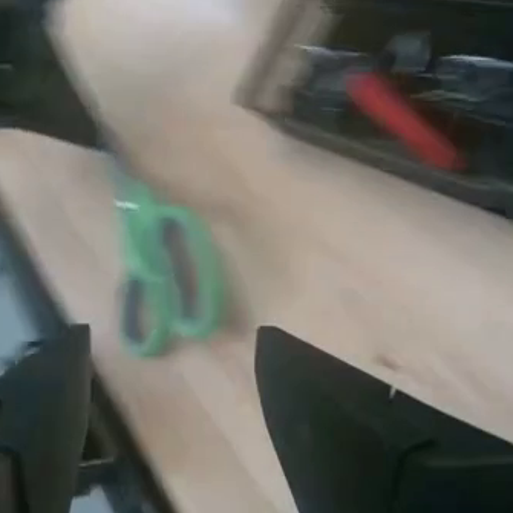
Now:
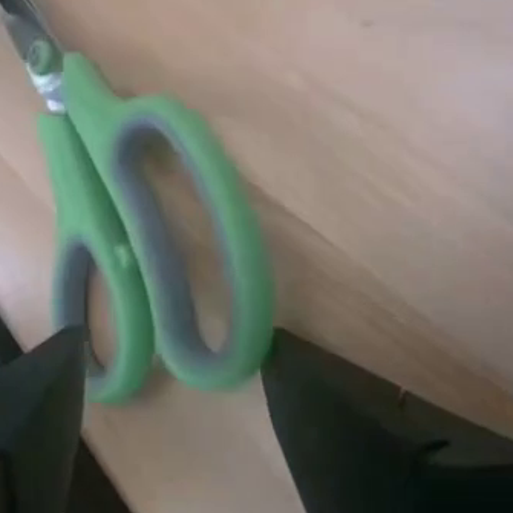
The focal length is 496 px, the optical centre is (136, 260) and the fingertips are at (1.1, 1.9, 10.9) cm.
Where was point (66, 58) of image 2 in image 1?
[136, 184]
